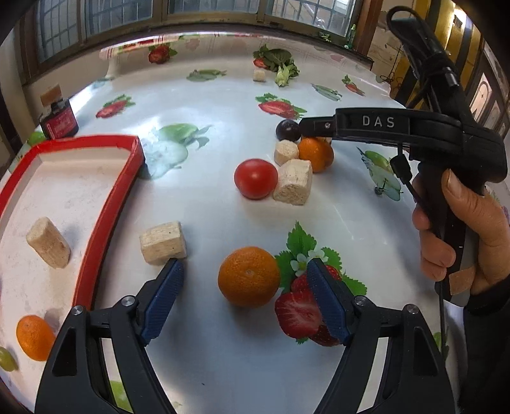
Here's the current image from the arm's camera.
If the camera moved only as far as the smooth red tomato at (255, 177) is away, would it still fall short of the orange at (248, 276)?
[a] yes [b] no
b
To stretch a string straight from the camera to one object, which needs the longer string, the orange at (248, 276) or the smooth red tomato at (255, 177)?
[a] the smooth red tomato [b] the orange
a
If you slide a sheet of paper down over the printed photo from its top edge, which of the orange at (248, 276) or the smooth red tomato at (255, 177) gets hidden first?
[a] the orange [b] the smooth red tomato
b
